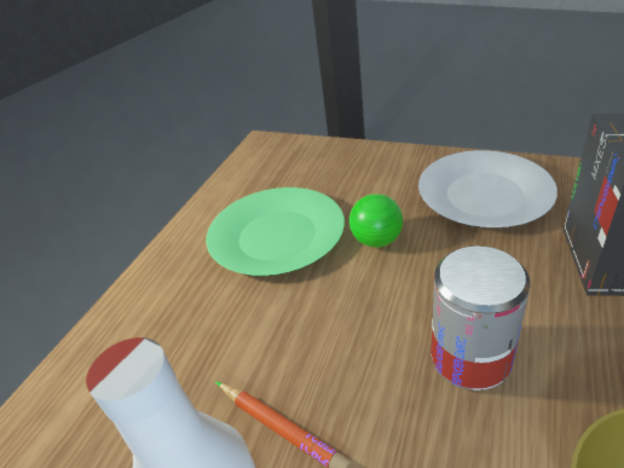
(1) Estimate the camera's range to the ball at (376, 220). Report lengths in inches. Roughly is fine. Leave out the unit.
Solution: 21
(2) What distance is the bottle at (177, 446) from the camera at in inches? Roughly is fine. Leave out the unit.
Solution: 9
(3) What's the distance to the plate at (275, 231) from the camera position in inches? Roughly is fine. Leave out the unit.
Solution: 25
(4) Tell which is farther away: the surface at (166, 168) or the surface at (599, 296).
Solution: surface at (166, 168)
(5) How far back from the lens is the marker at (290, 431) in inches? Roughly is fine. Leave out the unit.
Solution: 16
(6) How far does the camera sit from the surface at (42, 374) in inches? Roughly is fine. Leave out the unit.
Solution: 20
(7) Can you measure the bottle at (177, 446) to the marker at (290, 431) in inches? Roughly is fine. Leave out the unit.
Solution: 8
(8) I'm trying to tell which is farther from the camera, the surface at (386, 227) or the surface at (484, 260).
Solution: surface at (386, 227)
